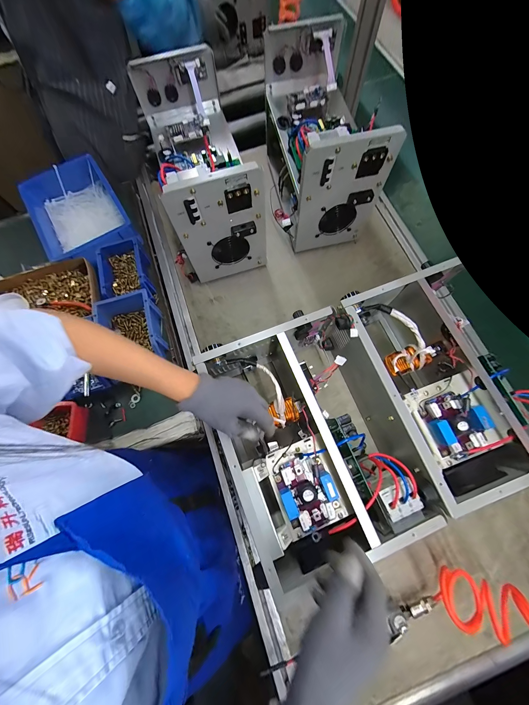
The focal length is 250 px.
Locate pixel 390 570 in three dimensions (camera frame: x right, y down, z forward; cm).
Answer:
(24.5, 42.3, 50.0)

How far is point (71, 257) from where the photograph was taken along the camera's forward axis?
0.603 meters

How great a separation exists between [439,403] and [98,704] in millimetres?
506

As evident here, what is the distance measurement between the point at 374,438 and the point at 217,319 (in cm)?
44.7

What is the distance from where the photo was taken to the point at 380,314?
0.634 metres

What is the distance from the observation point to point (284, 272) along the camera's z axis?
2.242 ft

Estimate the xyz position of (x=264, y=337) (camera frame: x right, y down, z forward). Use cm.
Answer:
(0.0, -2.6, 43.5)

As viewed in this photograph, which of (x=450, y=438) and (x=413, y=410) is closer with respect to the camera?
(x=450, y=438)

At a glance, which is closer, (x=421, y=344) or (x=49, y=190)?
(x=421, y=344)

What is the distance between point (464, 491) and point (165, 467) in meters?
0.511

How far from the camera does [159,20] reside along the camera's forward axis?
58.7 cm

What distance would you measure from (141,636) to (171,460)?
1.071 feet

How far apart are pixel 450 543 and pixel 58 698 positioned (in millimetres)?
626

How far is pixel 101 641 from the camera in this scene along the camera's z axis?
17.3cm

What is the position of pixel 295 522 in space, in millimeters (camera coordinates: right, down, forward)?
(48, 266, 401)

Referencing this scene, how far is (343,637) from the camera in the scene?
0.781ft

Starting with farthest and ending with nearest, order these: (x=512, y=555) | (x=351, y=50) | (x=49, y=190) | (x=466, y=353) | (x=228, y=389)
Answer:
1. (x=49, y=190)
2. (x=351, y=50)
3. (x=512, y=555)
4. (x=466, y=353)
5. (x=228, y=389)

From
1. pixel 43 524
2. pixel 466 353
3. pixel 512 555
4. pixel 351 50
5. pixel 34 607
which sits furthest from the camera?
pixel 351 50

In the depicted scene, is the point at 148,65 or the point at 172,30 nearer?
the point at 148,65

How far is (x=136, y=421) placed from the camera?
0.560 metres

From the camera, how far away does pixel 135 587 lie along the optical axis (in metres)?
0.220

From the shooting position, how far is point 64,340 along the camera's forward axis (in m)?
0.294

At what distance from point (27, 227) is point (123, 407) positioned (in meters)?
0.622
